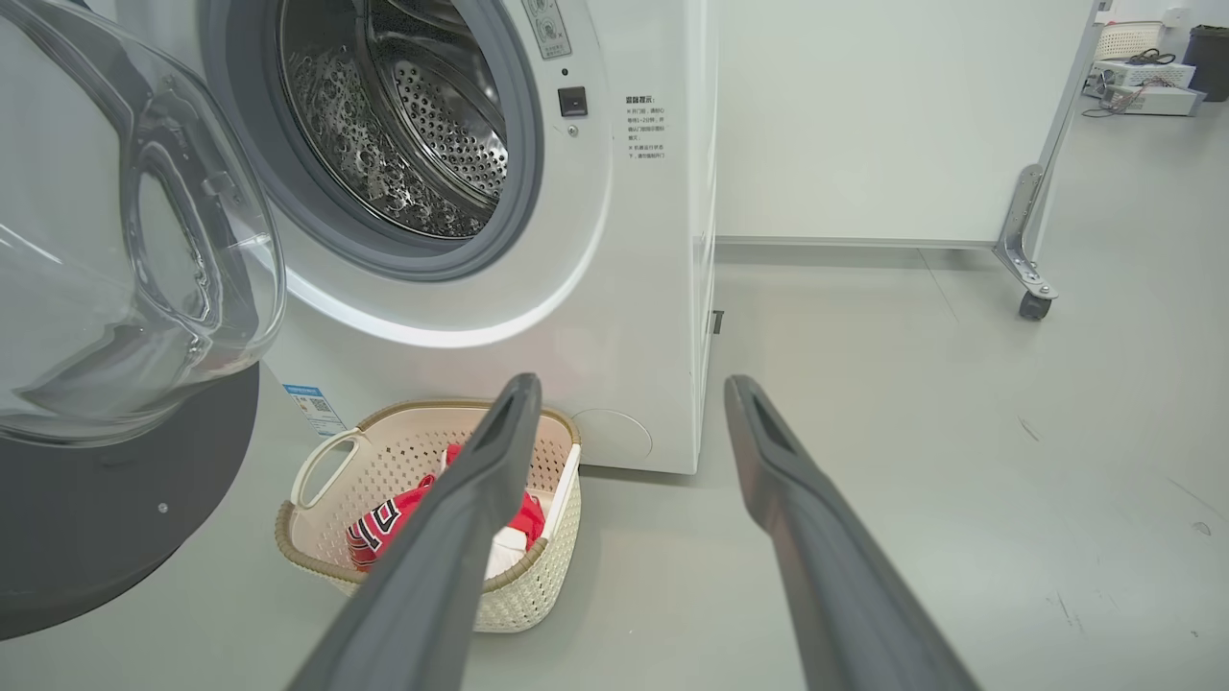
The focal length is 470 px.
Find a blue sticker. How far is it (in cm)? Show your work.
Position in the image: (313, 409)
Edges: (299, 384), (334, 433)
Size in pixels = √((334 − 299)² + (433 − 384)²) = 60 px
Actual size ≈ 8.2 cm
Distance = focal length × actual size / size in pixels = 470 × 8.2 / 60 = 64.2 cm
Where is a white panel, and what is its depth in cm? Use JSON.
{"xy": [863, 116], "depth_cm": 76.4}
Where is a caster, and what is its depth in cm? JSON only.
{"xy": [1033, 304], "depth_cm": 73.9}
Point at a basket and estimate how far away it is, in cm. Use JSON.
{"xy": [422, 409], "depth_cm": 53.7}
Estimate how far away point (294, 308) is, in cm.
49.9
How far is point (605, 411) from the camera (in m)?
0.505
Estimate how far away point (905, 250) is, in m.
0.965
